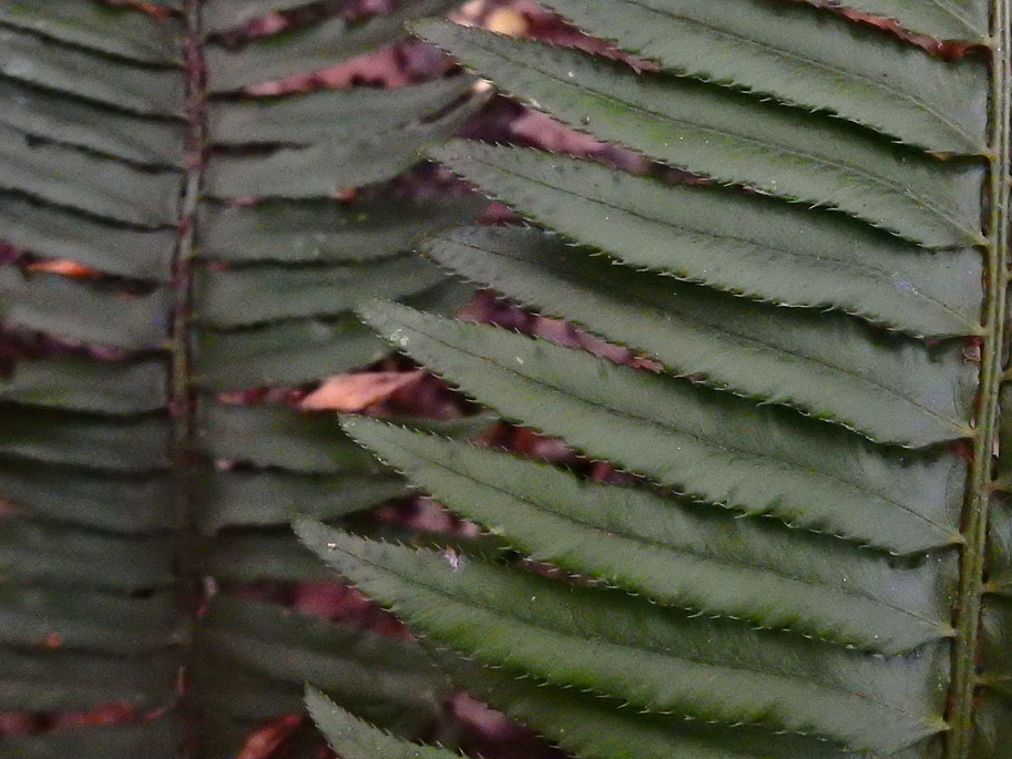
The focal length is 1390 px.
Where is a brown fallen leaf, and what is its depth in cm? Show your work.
Pixel: (359, 390)
Edge pixels: (299, 403), (423, 376)
Apparent span = √((423 - 299)² + (403 - 376)²) = 127 px
Physical span ≈ 2.1 cm
Distance = focal length × physical span / apparent span = 1390 × 2.1 / 127 = 23.0 cm
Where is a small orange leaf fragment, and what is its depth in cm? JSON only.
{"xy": [254, 754], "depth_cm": 20.3}
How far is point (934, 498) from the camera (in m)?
0.154
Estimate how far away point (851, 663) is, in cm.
15.3
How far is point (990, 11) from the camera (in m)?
0.152
